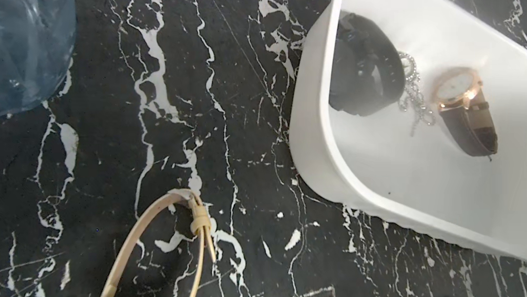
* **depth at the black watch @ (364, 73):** 23.6 cm
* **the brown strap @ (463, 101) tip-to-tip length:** 7.5 cm
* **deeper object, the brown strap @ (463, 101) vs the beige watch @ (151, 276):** The brown strap
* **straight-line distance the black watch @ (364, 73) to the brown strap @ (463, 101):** 12.0 cm
